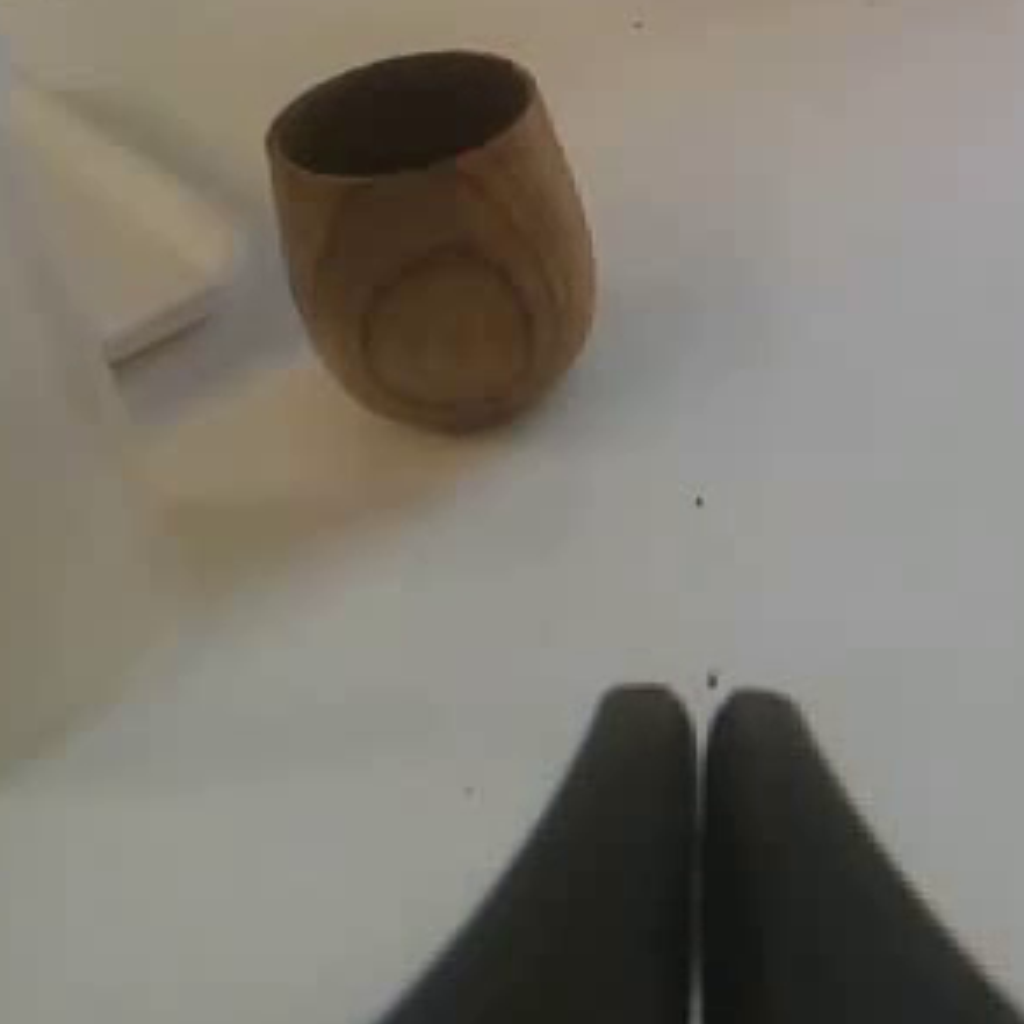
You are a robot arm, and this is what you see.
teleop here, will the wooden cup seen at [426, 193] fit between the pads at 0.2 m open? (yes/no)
yes
